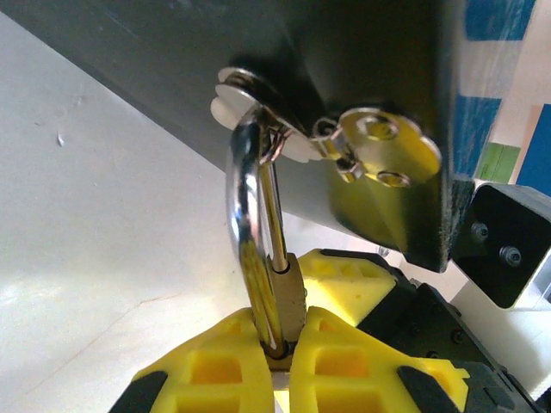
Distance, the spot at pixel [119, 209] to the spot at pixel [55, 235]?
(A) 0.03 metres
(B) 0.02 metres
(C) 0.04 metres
(B)

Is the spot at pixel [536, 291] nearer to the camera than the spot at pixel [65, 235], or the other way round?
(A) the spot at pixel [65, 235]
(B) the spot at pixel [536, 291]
(A)

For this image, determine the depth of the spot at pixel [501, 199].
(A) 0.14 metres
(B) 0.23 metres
(A)

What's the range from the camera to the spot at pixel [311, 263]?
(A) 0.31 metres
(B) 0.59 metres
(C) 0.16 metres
(C)

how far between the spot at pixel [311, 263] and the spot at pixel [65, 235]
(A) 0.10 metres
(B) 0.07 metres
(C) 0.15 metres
(A)

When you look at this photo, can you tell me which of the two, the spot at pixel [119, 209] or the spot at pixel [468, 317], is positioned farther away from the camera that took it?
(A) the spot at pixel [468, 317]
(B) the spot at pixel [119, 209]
(A)

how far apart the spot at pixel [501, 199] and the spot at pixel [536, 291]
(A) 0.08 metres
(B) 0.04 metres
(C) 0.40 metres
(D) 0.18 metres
(B)

